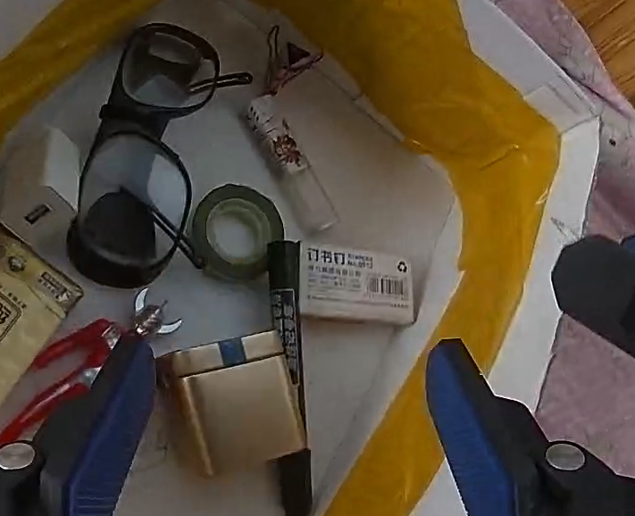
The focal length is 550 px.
(1) Please tell me whether the surface at 259,27 or the surface at 213,508 is farther from the camera. Answer in a sentence.
Solution: My answer is the surface at 259,27.
(2) So how far away from us is the surface at 19,353 in this picture? Report lengths in cm. Roughly is fine. Answer in a sentence.
Solution: I'd say 19 cm.
(3) which one is more distant the surface at 281,140 or the surface at 191,450
Answer in a sentence.
Solution: My answer is the surface at 281,140.
(4) Guess how far the surface at 494,124 is from the lens. Report lengths in cm. Roughly is fine. Tell me briefly.
Solution: 29 cm.
(5) How far into the scene is the surface at 490,445, counting from the camera? Report lengths in cm. Roughly is fine. Tell me briefly.
Solution: Estimated at 8 cm.
(6) How far apart, point to point, are the surface at 19,353 and the surface at 213,508? Report lengths in cm. Roughly is fine. Tell me briefly.
Solution: ~11 cm
